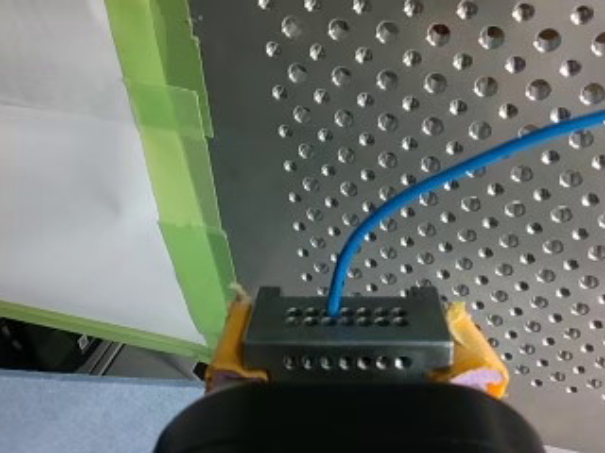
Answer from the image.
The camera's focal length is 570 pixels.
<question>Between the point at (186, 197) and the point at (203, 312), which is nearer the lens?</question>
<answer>the point at (186, 197)</answer>
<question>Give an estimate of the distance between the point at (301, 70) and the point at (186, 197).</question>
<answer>approximately 11.4 centimetres</answer>
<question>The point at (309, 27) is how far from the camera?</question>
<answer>approximately 23.9 centimetres</answer>
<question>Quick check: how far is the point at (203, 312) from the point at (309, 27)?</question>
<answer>approximately 23.0 centimetres</answer>
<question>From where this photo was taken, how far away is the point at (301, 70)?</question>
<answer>approximately 25.5 centimetres</answer>
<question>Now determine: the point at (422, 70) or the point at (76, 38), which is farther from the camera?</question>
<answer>the point at (76, 38)</answer>
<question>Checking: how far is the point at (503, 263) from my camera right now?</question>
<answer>approximately 28.6 centimetres</answer>
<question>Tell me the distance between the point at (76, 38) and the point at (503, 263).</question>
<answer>approximately 23.7 centimetres</answer>
